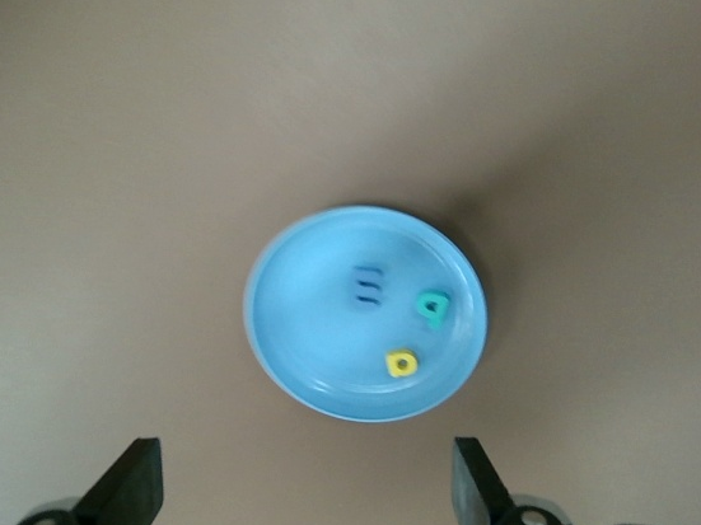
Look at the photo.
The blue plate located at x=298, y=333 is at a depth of 43.4 centimetres.
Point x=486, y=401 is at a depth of 44.7 centimetres.
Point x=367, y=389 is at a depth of 44.3 centimetres.
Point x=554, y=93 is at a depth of 35.6 centimetres.
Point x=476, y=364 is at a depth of 43.5 centimetres.
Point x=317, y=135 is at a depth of 38.2 centimetres.
